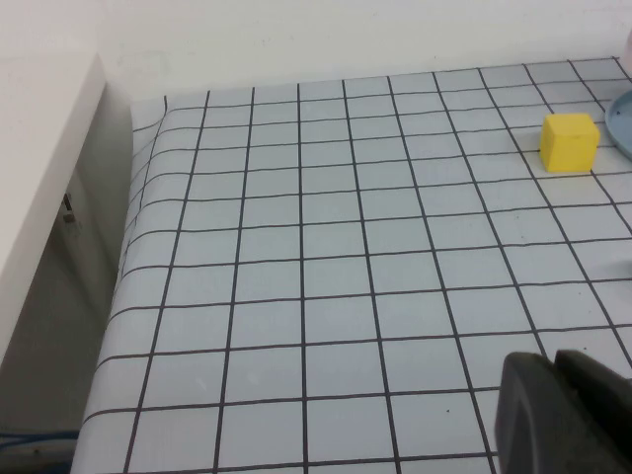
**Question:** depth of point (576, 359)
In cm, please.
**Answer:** About 10.9 centimetres

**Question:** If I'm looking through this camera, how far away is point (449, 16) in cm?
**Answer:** About 67.9 centimetres

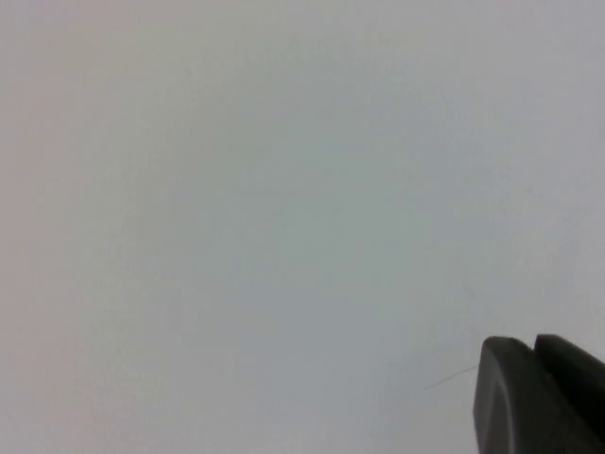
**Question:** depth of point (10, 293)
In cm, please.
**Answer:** About 30.5 centimetres

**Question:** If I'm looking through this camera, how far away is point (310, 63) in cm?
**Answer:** About 30.1 centimetres

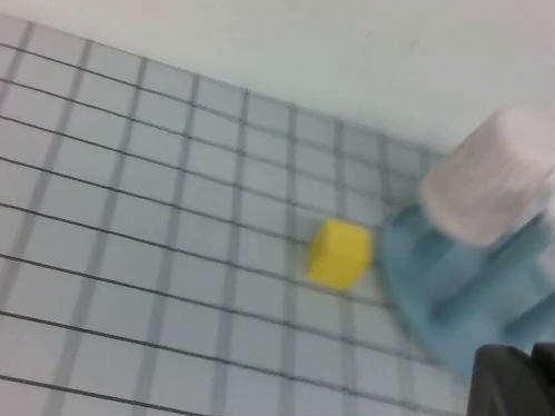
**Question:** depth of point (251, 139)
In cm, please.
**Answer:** About 66.3 centimetres

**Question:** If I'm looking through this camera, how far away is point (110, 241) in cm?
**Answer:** About 51.2 centimetres

